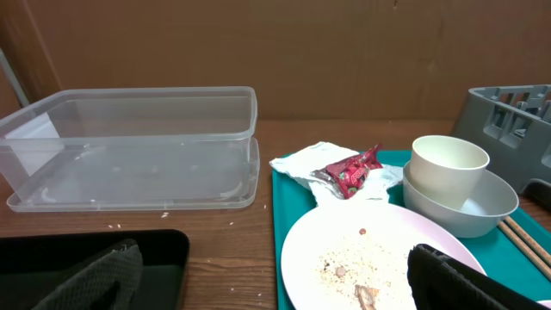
In the wrist view, how should the gripper be shifted to sit in line with the black tray at [37, 257]? I need it in centimetres. A rough figure will do. Positive means right and up. Answer: -23, -13
In the wrist view, how should the gripper be shifted to sit in line with the teal tray at [508, 266]? I need it in centimetres. A rough figure will do. Count right and up as positive. Answer: 24, -15
Q: how far are the fingertips from the napkin at [324, 153]? I need it in centimetres. A rough figure will do. Answer: 34
How much approach distance remains between the fingertips and the outer chopstick at [523, 246]? I need it in centimetres. A rough figure will do. Answer: 16
the plate at [405, 229] less than 50 centimetres from the end effector fingertips Answer: yes
From the tips of the fingers, how far forward along the approach axis is the teal tray at [508, 266]? I need it in centimetres. A rough figure will do. Answer: 13
How far must the end effector move forward until its tips are level with the black tray at [37, 257]? I need it in centimetres. A rough figure will do. Answer: 12
